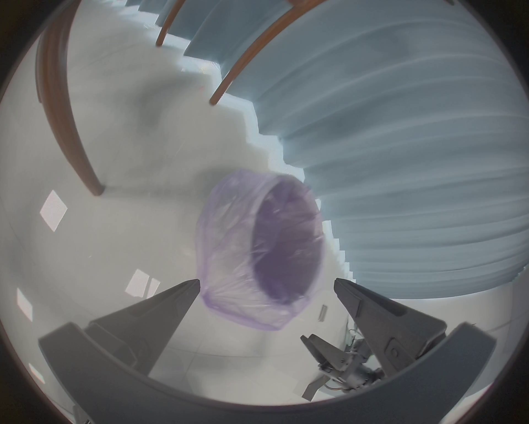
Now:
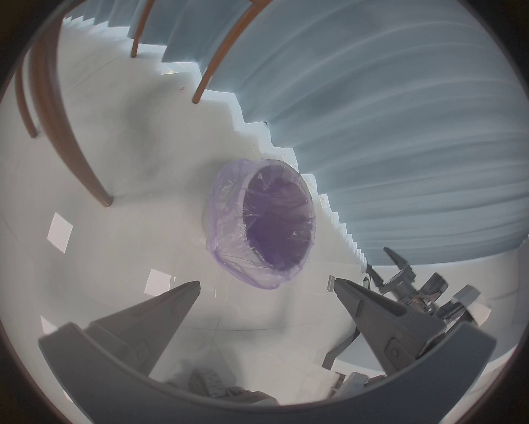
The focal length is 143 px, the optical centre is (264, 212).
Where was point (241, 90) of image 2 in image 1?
[260, 101]
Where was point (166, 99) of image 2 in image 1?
[183, 96]
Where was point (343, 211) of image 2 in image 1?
[344, 239]
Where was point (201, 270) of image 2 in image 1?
hidden
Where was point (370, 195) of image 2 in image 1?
[374, 225]
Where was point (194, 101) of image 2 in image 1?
[211, 102]
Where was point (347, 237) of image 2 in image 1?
[344, 266]
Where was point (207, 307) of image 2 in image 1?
[188, 325]
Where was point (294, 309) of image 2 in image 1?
[282, 337]
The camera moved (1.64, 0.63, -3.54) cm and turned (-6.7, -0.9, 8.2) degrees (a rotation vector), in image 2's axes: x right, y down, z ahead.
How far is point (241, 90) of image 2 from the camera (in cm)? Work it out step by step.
In image 1: (260, 101)
Lens distortion: too large to triangulate
Depth by eye ~ 43.8 cm
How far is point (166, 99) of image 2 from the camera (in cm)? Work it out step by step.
In image 1: (183, 96)
Lens distortion: too large to triangulate
Depth by eye ~ 32.4 cm
